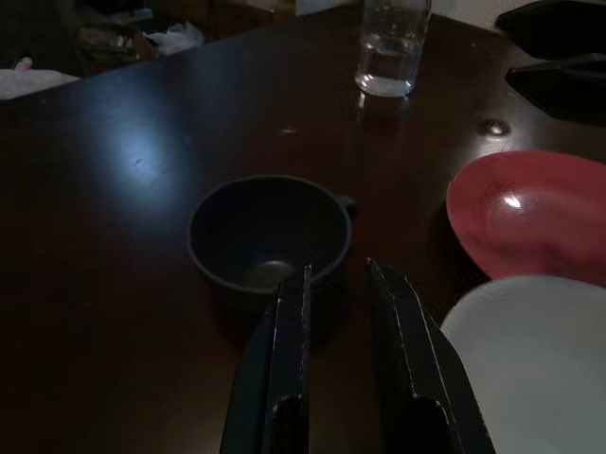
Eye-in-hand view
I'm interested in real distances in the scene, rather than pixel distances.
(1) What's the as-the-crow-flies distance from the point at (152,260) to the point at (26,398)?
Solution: 11.0cm
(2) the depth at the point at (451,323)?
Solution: 21.8cm
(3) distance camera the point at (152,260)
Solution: 28.8cm
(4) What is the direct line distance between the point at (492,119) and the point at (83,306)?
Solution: 48.1cm
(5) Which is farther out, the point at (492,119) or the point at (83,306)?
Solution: The point at (492,119)
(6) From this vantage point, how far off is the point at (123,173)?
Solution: 36.6cm
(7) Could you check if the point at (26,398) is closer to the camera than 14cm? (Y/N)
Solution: N
